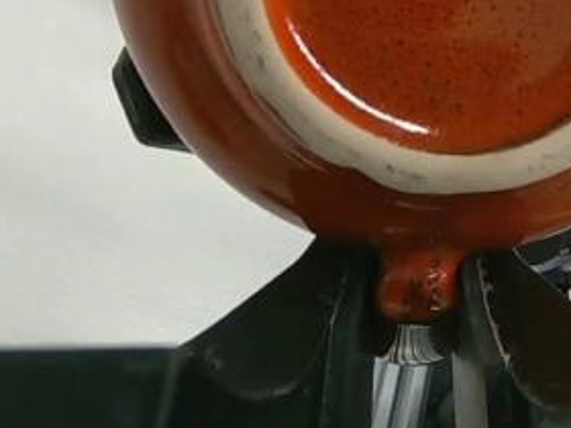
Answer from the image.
[INFO] estimated depth of pixel <139, 274>: 52.3 cm
[INFO] distance camera to pixel <498, 223>: 9.7 cm
[INFO] pixel <247, 290> vs pixel <245, 323> closest: Pixel <245, 323>
[INFO] pixel <408, 109> distance from lens: 8.8 cm
[INFO] pixel <341, 367> z distance from camera: 8.1 cm
